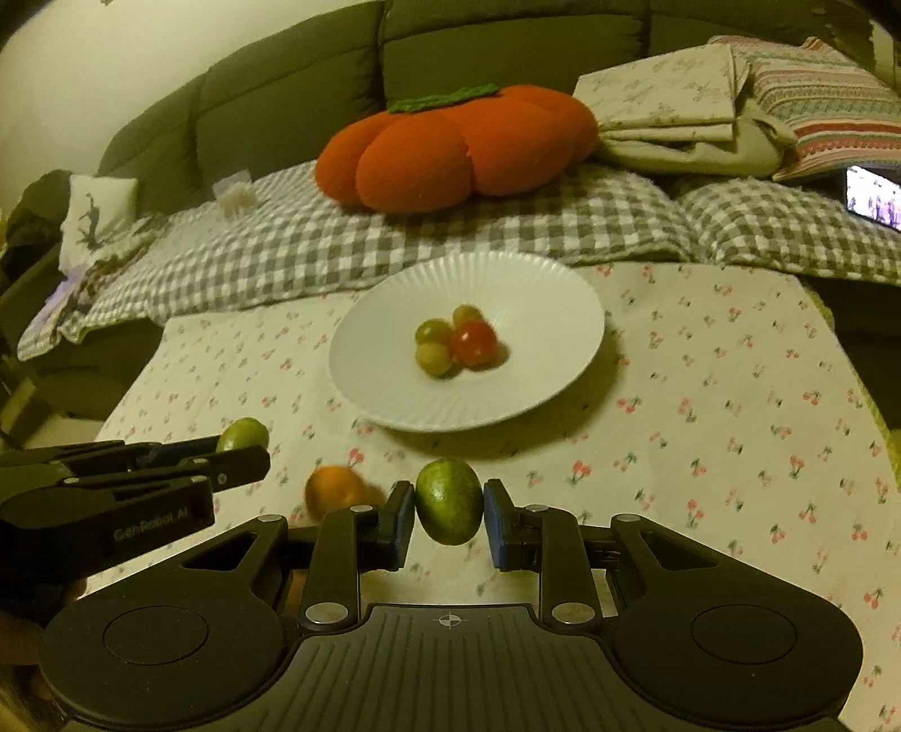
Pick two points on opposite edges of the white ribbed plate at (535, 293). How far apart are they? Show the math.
Physical size ≈ 20.8 cm
Edge pixels: (331, 381), (599, 301)
Size in the image = √((599 - 331)² + (381 - 301)²) = 280 px
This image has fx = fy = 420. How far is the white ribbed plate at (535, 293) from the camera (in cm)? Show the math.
Depth = focal length · physical size / size in the image = 420 · 20.8 / 280 = 31.2 cm
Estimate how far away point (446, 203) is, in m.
0.41
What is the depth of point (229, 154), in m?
0.88
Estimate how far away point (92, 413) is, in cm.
90.6
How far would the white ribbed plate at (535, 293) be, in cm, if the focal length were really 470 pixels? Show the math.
Depth = focal length · physical size / size in the image = 470 · 20.8 / 280 = 34.9 cm
